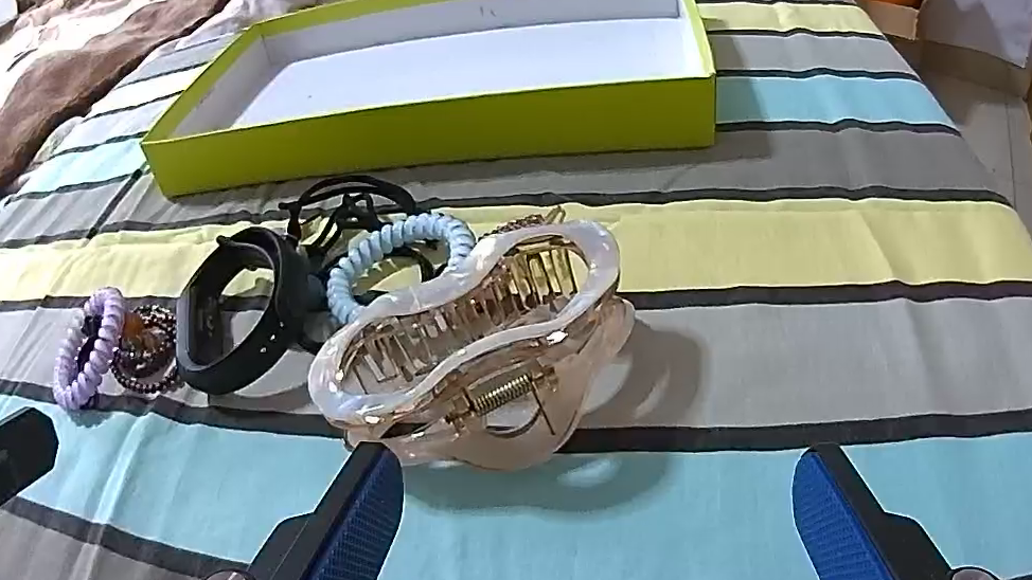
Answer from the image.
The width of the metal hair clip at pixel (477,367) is 79 mm.
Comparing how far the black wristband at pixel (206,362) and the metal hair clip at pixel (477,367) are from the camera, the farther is the black wristband.
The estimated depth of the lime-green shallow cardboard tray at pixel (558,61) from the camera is 332 mm.
